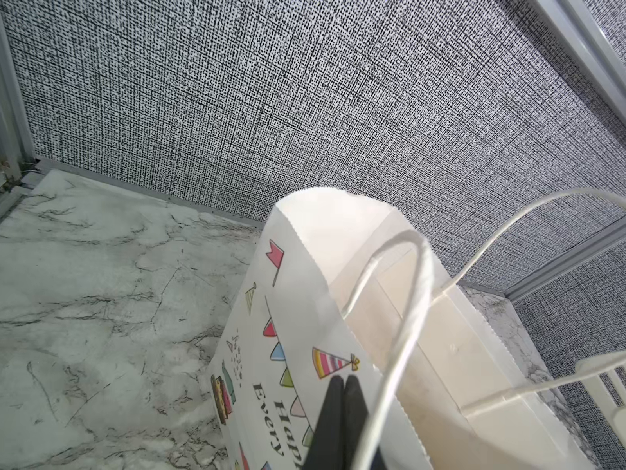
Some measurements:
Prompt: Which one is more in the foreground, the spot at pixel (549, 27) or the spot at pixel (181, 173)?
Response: spot at pixel (549, 27)

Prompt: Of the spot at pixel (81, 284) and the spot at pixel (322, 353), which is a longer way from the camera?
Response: spot at pixel (81, 284)

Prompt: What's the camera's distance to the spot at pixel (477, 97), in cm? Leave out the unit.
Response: 39.7

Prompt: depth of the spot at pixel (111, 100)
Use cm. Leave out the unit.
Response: 37.6

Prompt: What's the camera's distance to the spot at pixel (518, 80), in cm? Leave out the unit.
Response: 38.0

